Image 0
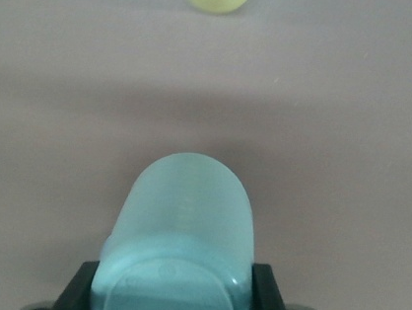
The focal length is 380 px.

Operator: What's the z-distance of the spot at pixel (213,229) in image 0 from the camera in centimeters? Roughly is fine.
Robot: 14
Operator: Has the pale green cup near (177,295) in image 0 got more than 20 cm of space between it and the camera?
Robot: No.
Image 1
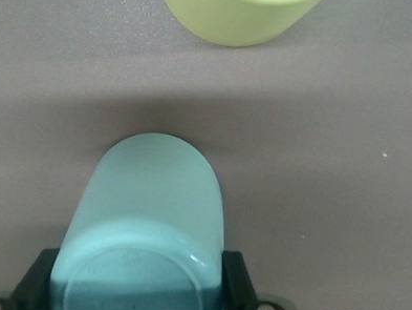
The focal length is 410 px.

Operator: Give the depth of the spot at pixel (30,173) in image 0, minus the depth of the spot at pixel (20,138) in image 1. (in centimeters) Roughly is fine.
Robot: 21
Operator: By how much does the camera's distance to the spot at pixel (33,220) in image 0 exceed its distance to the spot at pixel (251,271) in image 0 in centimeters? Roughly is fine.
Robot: 29
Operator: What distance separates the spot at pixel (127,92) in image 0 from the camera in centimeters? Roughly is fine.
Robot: 38
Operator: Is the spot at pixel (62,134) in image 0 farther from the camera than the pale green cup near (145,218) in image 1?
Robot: Yes.
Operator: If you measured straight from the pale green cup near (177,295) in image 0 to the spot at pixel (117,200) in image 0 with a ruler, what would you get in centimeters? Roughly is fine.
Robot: 31
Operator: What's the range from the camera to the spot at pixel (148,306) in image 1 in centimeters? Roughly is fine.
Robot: 13
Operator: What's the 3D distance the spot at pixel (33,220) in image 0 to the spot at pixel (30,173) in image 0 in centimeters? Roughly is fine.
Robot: 6
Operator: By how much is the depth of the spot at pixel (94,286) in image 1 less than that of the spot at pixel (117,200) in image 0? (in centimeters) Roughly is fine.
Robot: 30
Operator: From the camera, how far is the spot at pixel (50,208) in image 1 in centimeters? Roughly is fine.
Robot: 21
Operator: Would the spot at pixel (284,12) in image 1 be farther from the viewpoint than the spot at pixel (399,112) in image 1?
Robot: No.
